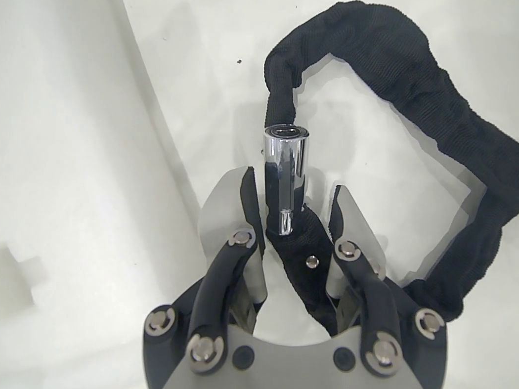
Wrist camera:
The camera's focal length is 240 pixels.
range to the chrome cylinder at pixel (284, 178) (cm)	9.9
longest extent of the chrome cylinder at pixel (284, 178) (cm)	5.1
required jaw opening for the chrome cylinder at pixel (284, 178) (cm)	1.7
